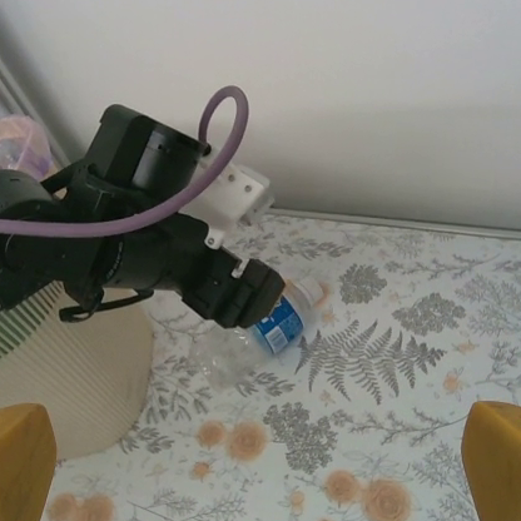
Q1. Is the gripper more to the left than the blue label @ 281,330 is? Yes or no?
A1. Yes

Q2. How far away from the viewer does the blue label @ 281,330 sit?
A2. Close to 53.0 cm.

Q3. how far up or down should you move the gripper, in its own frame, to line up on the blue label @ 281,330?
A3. It's 24.1 cm down.

